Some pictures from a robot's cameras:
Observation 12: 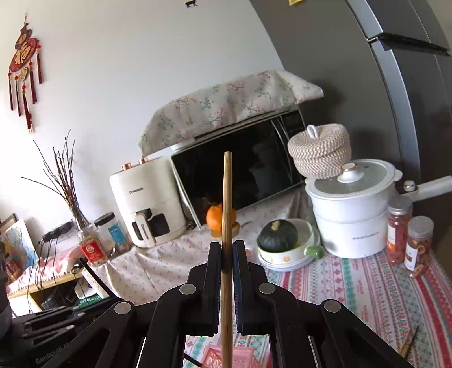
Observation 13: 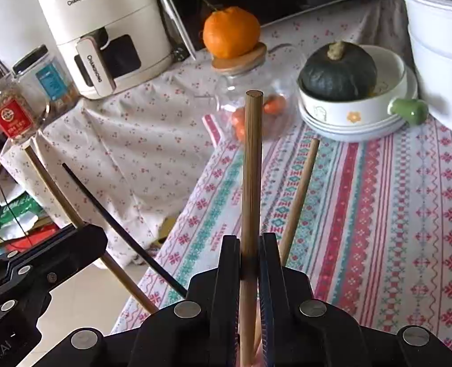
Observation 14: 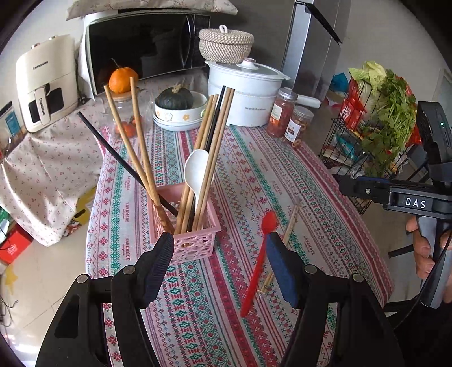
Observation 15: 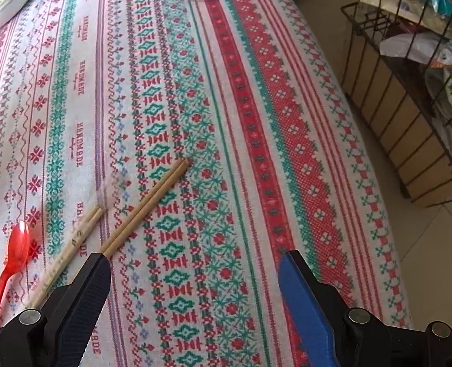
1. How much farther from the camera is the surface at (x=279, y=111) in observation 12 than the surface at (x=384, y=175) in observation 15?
15 cm
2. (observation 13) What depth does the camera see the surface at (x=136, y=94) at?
62 cm
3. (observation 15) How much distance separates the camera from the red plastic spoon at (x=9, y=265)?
19 cm
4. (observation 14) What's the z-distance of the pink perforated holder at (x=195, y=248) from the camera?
22 cm
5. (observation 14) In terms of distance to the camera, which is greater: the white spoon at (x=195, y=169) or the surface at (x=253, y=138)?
the surface at (x=253, y=138)
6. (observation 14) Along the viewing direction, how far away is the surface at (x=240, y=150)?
44 cm
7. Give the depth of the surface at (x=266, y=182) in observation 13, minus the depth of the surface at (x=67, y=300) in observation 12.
-25 cm
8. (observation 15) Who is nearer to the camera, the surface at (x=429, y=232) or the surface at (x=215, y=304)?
the surface at (x=215, y=304)
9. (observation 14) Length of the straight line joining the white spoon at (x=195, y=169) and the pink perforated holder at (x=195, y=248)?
10 cm
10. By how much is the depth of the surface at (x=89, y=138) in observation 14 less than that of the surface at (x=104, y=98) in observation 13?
18 cm
